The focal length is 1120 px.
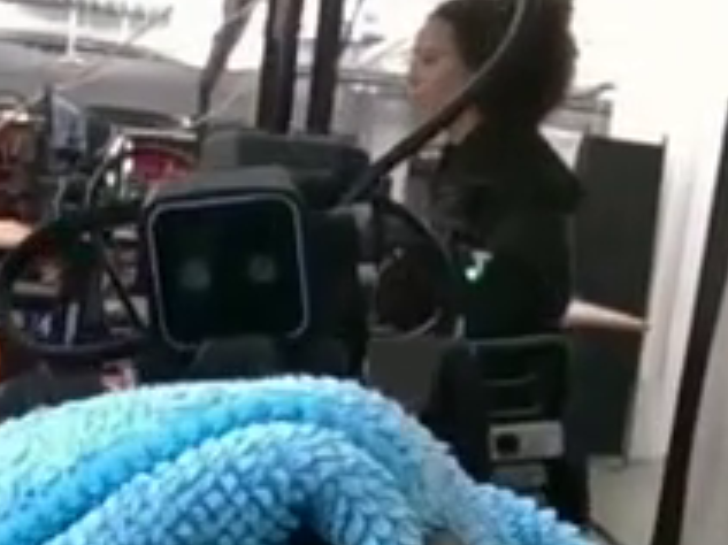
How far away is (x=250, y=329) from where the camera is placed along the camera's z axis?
324mm

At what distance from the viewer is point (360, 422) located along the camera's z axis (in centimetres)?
10.2

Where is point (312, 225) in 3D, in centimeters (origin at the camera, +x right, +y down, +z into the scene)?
(-1.6, -1.3, 32.7)

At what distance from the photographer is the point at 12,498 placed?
0.100m

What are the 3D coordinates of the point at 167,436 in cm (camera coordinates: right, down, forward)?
(-1.8, 1.5, 10.0)

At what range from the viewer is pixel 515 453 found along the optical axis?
31.8 centimetres

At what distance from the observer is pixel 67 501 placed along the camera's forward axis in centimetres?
9.8

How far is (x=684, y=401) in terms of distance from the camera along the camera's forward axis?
397.3 centimetres

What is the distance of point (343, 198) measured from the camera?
36.6 centimetres

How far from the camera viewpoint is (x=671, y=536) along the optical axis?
3.976 meters

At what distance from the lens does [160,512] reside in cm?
9.3

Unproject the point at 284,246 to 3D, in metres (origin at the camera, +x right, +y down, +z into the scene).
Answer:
(-0.023, -0.007, 0.321)
